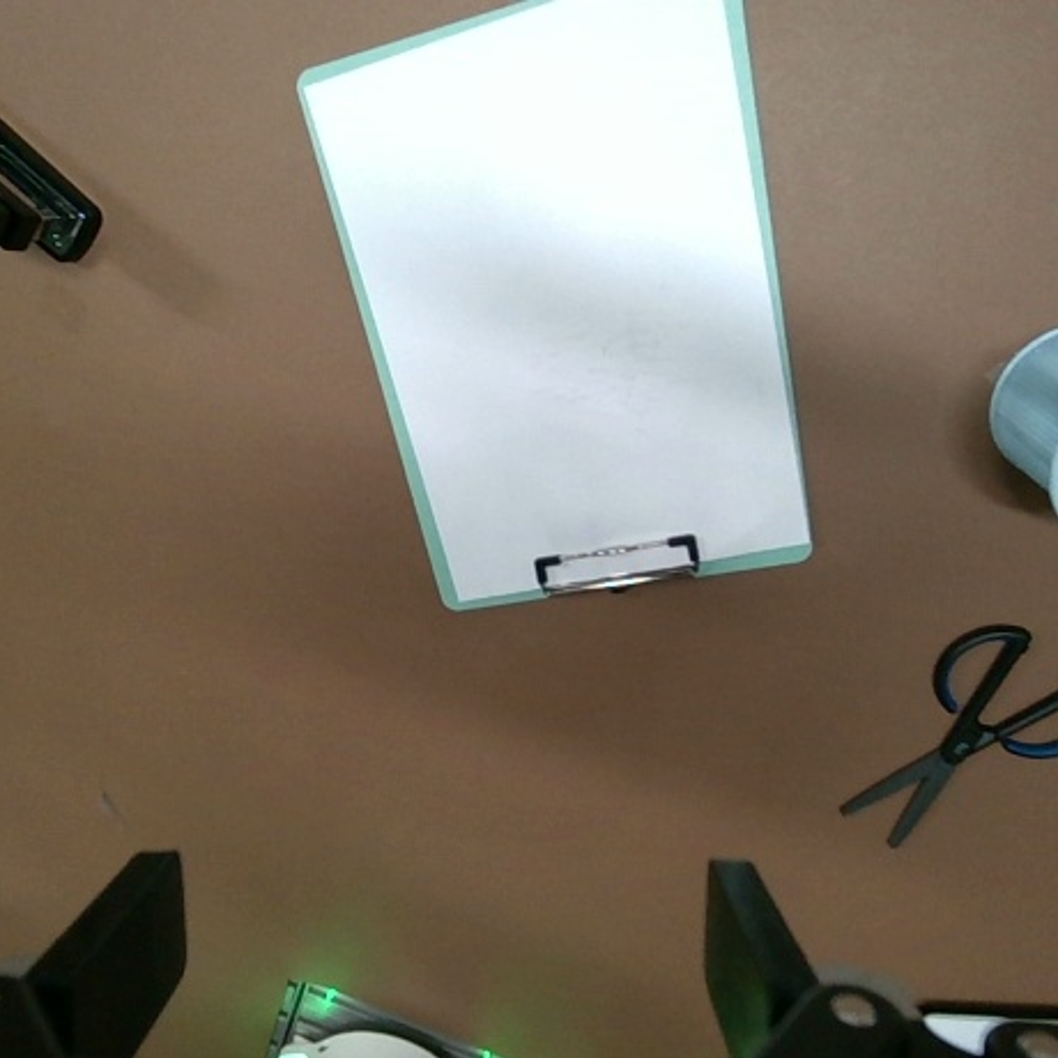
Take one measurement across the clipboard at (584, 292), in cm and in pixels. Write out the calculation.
Real size ≈ 22.3 cm
Endpoints: (365, 324), (774, 266)
Size in pixels = √((774 - 365)² + (324 - 266)²) = 413 px
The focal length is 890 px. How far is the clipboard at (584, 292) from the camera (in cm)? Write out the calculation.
Depth = focal length · real size / size in pixels = 890 · 22.3 / 413 = 48.1 cm
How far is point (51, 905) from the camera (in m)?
0.738
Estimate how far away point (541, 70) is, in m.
0.437
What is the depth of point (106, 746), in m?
0.660
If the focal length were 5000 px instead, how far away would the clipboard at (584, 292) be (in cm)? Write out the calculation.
Depth = focal length · real size / size in pixels = 5000 · 22.3 / 413 = 270.0 cm
